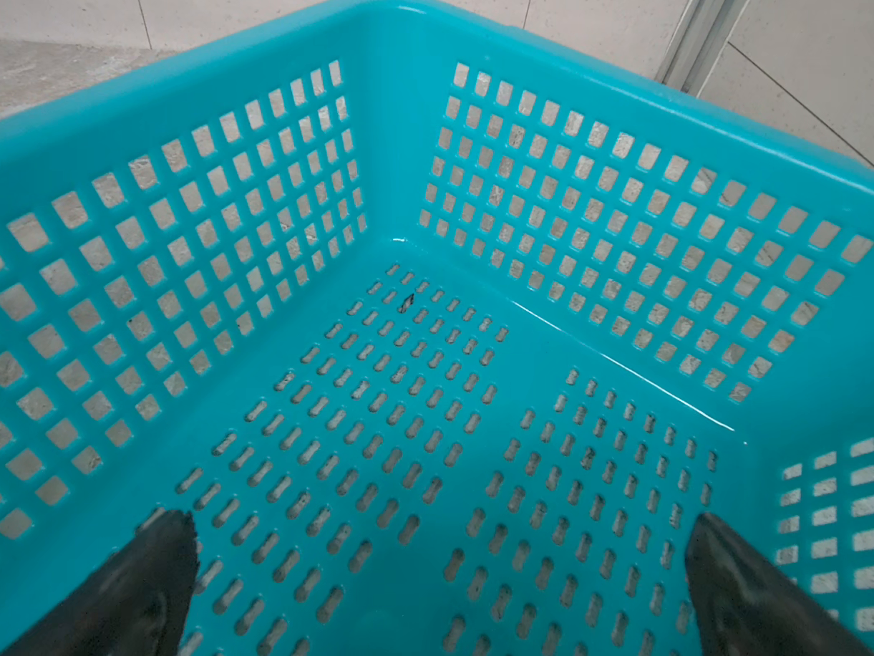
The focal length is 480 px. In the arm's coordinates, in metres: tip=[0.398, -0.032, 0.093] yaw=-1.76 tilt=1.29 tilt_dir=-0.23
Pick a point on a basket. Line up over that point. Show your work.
Basket: pixel (376, 285)
Where the gripper would land: (407, 635)
Offset right in the picture ≈ -0.021 m
Offset up in the picture ≈ 0.132 m
Picture right, in the arm's axes = (cos(yaw), sin(yaw)) = (cos(-1.76), sin(-1.76)) = (-0.188, -0.982)
Picture up, in the arm's axes = (-sin(yaw), cos(yaw)) = (0.982, -0.188)
Move = offset right × picture right + offset up × picture up = -0.021 × (-0.188, -0.982) + 0.132 × (0.982, -0.188) = (0.134, -0.004) m
Target = tip + move = (0.398, -0.032) + (0.134, -0.004) = (0.532, -0.036) m
Length of the move = √(0.134² + (-0.004)²) = 0.134 m
Lined up to begin with (within 0.02 m)? 0.134 ≥ 0.02, so no
